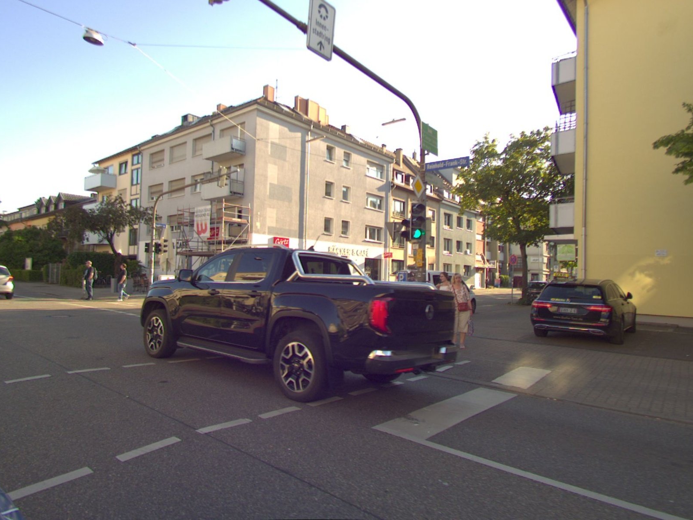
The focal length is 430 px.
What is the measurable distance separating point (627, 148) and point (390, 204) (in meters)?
26.0

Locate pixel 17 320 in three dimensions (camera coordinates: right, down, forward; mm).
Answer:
(-8315, 1499, 10371)

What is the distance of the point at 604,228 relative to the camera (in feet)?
52.6

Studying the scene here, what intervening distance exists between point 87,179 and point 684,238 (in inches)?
1843

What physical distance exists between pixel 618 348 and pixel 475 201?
18.3 metres

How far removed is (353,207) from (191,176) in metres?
13.3

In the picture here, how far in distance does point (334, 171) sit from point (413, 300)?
3139 cm

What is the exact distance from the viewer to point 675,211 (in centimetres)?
1486

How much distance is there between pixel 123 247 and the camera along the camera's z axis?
39.6m

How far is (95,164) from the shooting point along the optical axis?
144 ft

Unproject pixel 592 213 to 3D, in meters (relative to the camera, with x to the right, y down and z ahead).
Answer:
(8.85, -1.62, 16.26)

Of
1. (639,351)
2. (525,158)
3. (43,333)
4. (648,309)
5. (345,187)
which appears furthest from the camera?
(345,187)

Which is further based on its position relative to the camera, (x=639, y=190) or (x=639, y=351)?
(x=639, y=190)

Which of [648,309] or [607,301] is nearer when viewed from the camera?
[607,301]

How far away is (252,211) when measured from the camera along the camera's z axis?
27989 mm

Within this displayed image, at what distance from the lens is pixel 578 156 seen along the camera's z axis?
1662cm

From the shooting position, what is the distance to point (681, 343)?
34.2 feet

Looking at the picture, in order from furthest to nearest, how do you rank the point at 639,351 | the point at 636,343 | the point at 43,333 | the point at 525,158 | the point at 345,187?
the point at 345,187 → the point at 525,158 → the point at 636,343 → the point at 639,351 → the point at 43,333

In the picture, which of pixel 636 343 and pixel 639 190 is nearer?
pixel 636 343

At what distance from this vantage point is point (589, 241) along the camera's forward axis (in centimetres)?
1629

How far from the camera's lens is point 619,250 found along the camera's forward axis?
15.7m

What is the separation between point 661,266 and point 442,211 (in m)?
35.2

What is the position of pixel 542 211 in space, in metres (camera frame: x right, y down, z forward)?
(11.19, -2.71, 25.65)
